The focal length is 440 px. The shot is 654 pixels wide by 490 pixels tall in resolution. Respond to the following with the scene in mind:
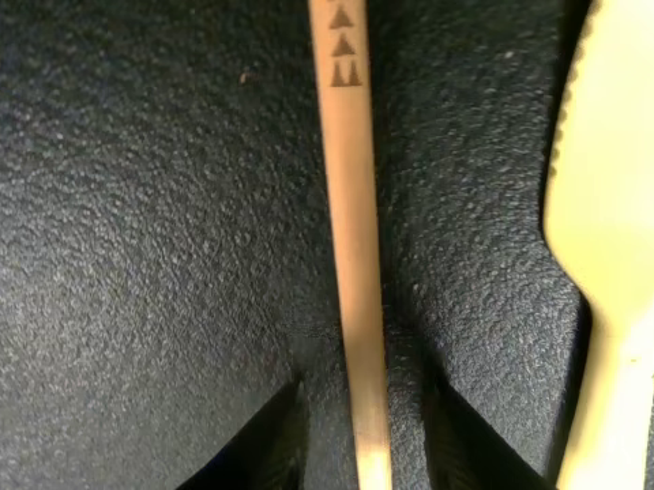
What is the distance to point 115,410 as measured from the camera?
0.355ft

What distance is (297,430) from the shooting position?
0.303 ft

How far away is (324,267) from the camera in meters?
0.085

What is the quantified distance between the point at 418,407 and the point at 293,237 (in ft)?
0.155

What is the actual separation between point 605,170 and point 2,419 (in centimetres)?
14.3

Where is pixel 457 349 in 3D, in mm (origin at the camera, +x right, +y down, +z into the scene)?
(27, 21, 89)

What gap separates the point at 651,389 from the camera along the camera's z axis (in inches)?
3.26

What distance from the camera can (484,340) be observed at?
0.286 ft

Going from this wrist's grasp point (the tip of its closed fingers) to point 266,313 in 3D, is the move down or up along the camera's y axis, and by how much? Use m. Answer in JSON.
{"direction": "up", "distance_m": 0.021}

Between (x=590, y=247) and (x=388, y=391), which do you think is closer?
(x=590, y=247)

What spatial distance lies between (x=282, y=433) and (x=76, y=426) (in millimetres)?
67

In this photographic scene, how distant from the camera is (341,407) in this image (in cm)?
9.8

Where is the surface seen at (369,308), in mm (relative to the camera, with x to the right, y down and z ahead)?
(8, 12, 82)

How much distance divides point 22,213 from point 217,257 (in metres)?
0.038

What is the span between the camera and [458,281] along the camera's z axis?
0.082 m

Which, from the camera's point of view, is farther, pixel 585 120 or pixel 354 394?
pixel 354 394

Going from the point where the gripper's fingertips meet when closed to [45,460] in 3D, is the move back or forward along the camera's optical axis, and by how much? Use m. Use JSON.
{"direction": "forward", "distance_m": 0.024}

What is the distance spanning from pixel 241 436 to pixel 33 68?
0.069 m

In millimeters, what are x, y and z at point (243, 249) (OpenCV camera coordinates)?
(-16, 1, 86)

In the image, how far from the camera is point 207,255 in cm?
8.8

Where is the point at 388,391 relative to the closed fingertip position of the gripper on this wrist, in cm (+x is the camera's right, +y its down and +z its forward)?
(0.5, -0.3, 0.0)

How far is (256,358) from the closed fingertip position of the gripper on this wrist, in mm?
25

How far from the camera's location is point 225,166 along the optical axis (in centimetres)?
8.0

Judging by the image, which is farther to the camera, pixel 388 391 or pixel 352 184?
pixel 388 391
